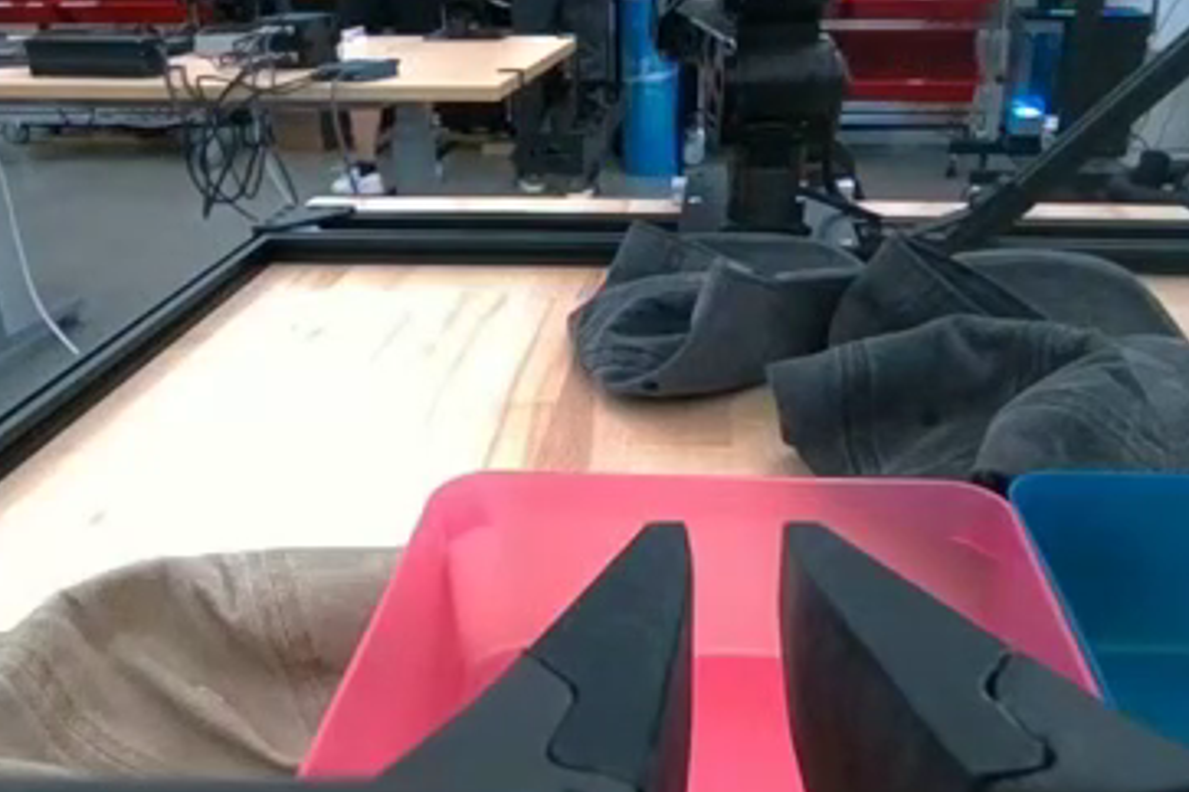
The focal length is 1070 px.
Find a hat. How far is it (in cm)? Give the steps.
Pixel: (709, 306)
Opposite edges: (582, 308), (827, 322)
Apparent size = √((827 - 582)² + (322 - 308)²) = 245 px
True size ≈ 14.0 cm
Distance = focal length · true size / apparent size = 1070 · 14.0 / 245 = 61.1 cm
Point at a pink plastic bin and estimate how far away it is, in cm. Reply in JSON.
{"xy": [519, 535], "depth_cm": 36.5}
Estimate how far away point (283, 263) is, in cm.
79.7
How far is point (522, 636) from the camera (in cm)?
37.4
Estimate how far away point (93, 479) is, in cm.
50.4
